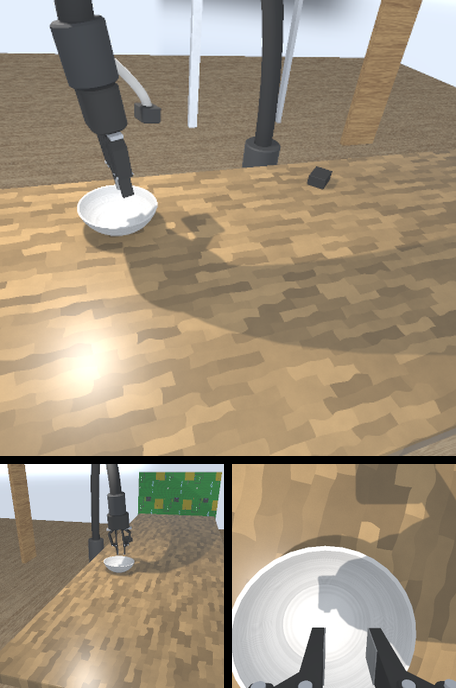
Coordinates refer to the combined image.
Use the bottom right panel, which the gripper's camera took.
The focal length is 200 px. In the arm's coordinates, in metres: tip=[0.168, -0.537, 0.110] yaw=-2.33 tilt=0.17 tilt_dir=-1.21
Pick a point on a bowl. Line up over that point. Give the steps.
Bowl: pixel (319, 600)
Spot straight below the gripper: (334, 610)
Error right in the image ≈ -0.013 m
Error up in the image ≈ 0.008 m
Image right, in the arm's axes = (cos(yaw), sin(yaw)) = (cos(-2.33), sin(-2.33)) = (-0.688, -0.725)
Image up, in the arm's axes = (-sin(yaw), cos(yaw)) = (0.725, -0.688)
Move = error right × image right + error up × image up = -0.013 × (-0.688, -0.725) + 0.008 × (0.725, -0.688) = (0.015, 0.004) m
Goal = tip + move = (0.168, -0.537) + (0.015, 0.004) = (0.183, -0.533) m
Distance to move = √(0.015² + 0.004²) = 0.016 m
Lined up already (within 0.02 m)? 0.016 < 0.02, so yes
